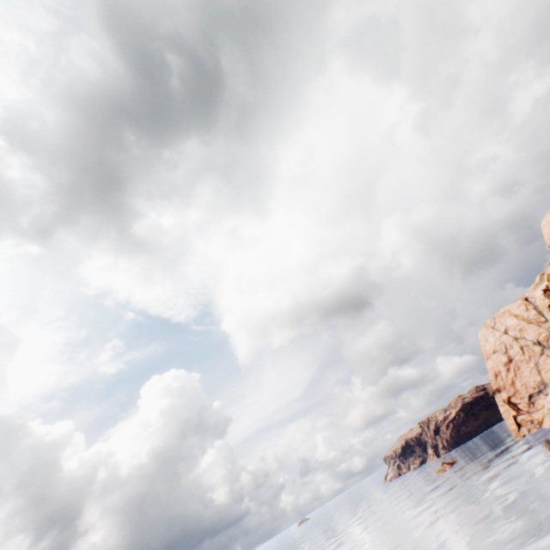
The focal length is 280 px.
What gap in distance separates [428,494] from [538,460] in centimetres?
3535

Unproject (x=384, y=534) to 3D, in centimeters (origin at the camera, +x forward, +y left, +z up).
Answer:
(6172, -2459, -5815)

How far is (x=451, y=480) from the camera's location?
71.1m

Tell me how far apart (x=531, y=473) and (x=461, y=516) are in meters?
13.1

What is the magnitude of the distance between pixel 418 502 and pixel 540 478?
41.5 m

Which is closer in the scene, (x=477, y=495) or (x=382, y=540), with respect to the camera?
(x=477, y=495)

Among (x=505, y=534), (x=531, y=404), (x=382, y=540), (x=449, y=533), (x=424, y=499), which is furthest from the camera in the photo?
(x=531, y=404)

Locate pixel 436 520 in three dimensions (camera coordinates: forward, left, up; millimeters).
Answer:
(49594, -29214, -44247)

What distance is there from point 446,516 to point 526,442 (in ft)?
103

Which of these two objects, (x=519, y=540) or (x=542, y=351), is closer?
(x=519, y=540)

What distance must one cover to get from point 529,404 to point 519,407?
9.14ft

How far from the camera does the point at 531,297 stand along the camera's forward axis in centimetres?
7775

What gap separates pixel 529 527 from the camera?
30.1m

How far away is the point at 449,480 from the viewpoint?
72750 mm

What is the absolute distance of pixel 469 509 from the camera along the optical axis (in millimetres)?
45312

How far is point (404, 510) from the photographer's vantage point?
7188 centimetres

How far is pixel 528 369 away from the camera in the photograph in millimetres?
78062

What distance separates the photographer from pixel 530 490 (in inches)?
1512

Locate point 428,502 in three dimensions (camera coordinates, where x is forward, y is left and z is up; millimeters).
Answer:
(64688, -36083, -53468)

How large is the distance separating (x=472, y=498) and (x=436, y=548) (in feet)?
55.4

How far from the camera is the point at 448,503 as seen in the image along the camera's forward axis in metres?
55.2

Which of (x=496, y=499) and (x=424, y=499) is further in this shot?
(x=424, y=499)

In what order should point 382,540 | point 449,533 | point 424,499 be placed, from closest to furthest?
point 449,533, point 382,540, point 424,499
